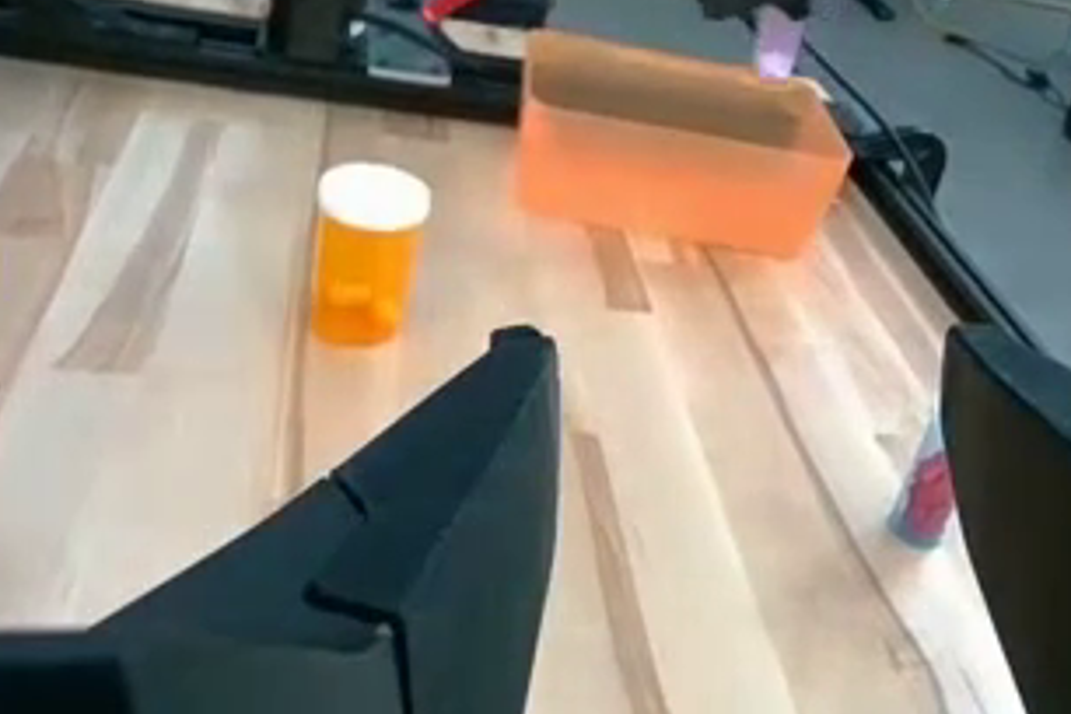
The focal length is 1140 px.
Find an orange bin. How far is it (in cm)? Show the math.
Position in the image: (680, 148)
Endpoints: (522, 117), (841, 180)
Apparent size = sqrt((841 - 522)^2 + (180 - 117)^2) = 325 px
Physical size: about 17.4 cm
Distance from the camera = focal length * physical size / apparent size = 1140 * 17.4 / 325 = 61.0 cm
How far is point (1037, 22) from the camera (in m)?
4.924
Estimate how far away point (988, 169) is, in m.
3.333
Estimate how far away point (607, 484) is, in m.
0.438
